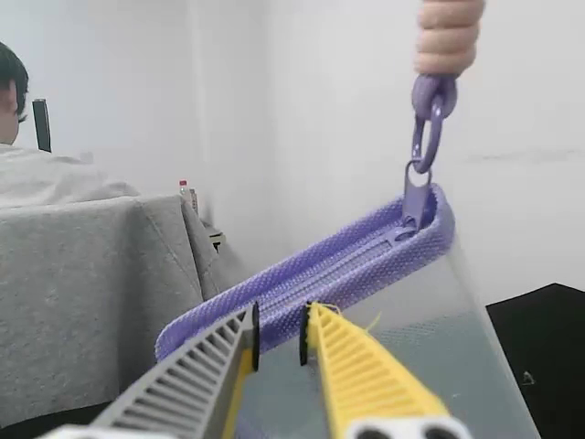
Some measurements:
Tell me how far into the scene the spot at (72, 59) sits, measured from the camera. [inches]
Around 68.0 in.

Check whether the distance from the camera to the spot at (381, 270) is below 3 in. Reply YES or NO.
NO

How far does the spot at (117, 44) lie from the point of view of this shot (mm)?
Maybe 1770 mm.

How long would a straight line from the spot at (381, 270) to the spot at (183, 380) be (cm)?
8.6 cm

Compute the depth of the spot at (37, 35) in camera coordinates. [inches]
Its depth is about 66.3 in.

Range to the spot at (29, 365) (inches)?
17.0 in, roughly.

